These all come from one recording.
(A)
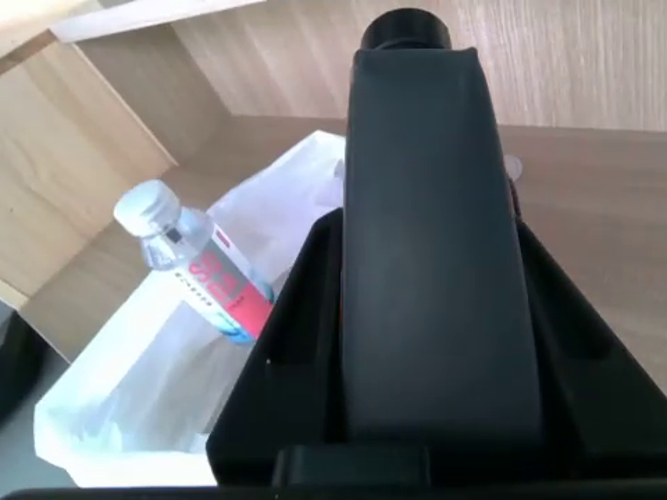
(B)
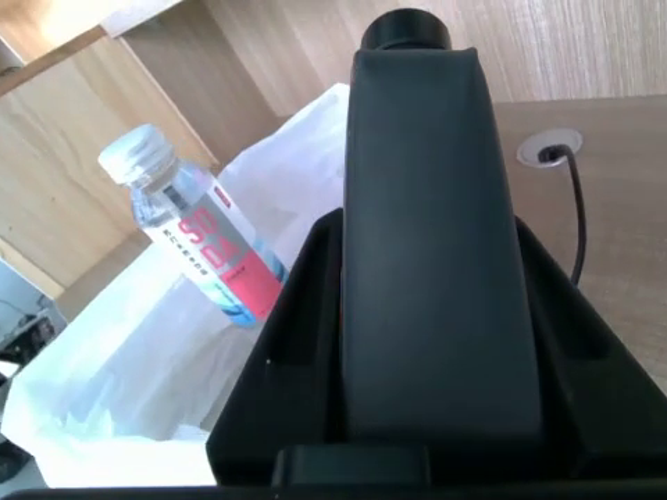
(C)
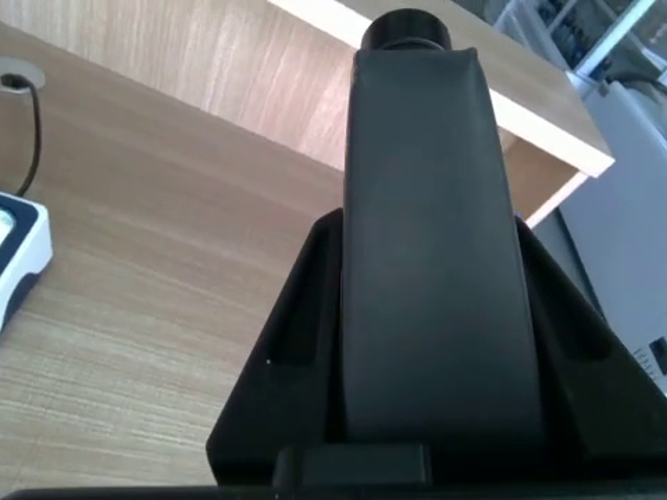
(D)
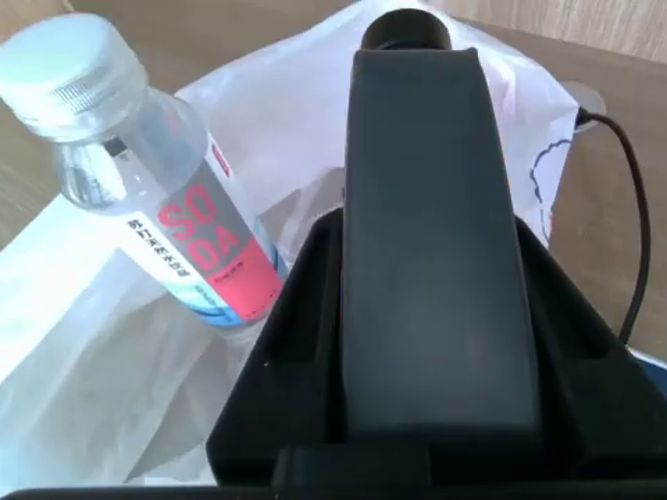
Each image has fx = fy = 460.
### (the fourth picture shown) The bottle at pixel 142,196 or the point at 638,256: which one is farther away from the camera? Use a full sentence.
Between the point at 638,256 and the bottle at pixel 142,196, the one that lies farther from the camera is the point at 638,256.

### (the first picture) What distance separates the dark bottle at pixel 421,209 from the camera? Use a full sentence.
The distance between the lens and the dark bottle at pixel 421,209 is 8.4cm.

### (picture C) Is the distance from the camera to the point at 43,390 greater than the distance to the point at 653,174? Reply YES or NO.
NO

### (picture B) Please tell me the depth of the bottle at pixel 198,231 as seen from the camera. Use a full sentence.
The estimated depth of the bottle at pixel 198,231 from the camera is 29.9cm.

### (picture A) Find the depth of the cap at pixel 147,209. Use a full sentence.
The z-distance from the camera to the cap at pixel 147,209 is 31.6cm.

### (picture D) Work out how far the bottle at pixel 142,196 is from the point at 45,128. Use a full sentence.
Measured point to point, the bottle at pixel 142,196 and the point at 45,128 are 3.4cm apart.

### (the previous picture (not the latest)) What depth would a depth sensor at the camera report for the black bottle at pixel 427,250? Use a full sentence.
Looking through the camera, the black bottle at pixel 427,250 is about 8.2cm away.

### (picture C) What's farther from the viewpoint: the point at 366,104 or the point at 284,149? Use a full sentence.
Of the point at 366,104 and the point at 284,149, the camera is farther from the point at 284,149.

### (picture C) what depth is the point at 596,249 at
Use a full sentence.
In camera coordinates, the point at 596,249 has a depth of 195.2cm.

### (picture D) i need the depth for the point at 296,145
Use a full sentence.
From where the picture was taken, the point at 296,145 is about 28.3cm away.

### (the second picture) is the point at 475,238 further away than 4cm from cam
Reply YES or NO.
YES

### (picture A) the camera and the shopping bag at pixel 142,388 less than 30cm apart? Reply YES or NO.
NO

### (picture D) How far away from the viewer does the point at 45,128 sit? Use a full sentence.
The point at 45,128 has a depth from the camera of 14.5cm.

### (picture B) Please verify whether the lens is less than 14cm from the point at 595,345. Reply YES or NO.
YES

